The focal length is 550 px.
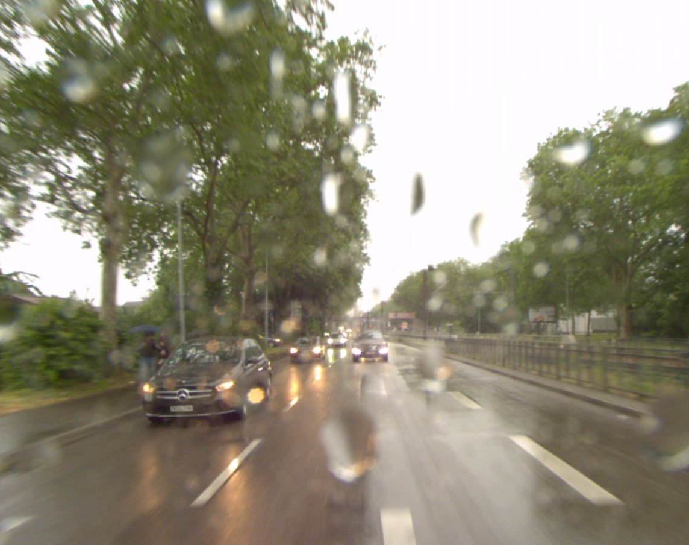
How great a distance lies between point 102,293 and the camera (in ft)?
54.0

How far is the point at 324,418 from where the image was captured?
10.4 m

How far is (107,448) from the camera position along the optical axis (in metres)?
8.39

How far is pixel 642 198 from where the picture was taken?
40.9 m

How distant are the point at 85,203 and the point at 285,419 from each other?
20107mm

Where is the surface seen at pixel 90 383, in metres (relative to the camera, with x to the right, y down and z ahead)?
(-7.12, 3.18, 15.45)

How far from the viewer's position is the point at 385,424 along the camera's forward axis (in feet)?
30.7

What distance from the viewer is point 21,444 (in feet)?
27.0

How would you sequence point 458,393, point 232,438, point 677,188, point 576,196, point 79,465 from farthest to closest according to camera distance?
point 576,196 > point 677,188 > point 458,393 > point 232,438 > point 79,465

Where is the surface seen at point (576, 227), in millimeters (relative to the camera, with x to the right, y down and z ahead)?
(22038, -4056, 51906)

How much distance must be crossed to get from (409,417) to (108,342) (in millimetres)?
10311

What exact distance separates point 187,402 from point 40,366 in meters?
5.71

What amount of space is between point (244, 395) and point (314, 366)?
52.8 ft

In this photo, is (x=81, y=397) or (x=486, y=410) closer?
(x=486, y=410)

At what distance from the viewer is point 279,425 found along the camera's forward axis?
9705mm

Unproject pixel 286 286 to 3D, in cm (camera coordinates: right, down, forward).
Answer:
(-641, 189, 6271)

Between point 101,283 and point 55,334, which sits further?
point 101,283

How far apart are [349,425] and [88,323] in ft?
26.2

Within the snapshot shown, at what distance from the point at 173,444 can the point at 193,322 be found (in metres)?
15.8

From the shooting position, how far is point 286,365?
27466 mm

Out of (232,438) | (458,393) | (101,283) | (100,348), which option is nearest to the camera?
(232,438)

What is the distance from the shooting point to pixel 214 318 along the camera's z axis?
27088 mm

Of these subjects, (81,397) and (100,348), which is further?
(100,348)
